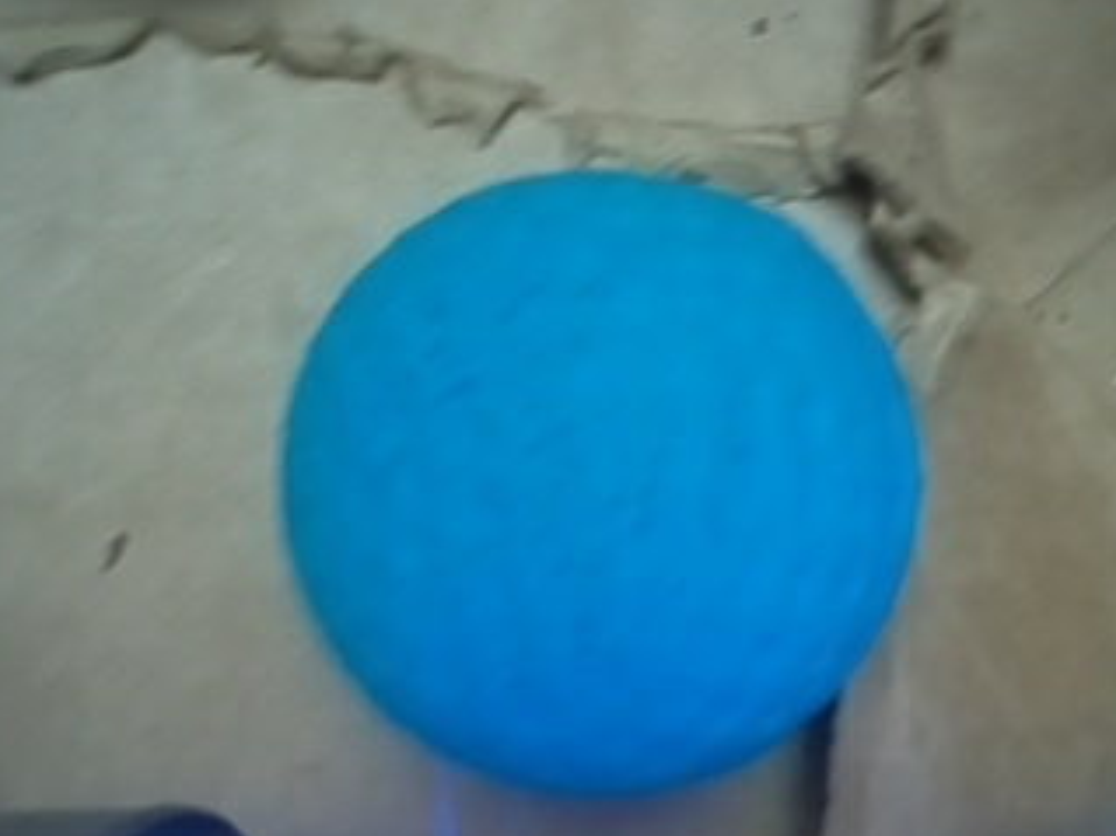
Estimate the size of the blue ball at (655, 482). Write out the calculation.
True size ~ 3.6 cm
Opposite edges: (285, 482), (921, 482)
Apparent size = 921 - 285 = 636 px
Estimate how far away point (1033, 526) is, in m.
0.10
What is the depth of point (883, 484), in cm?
6.5
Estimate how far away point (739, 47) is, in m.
0.10
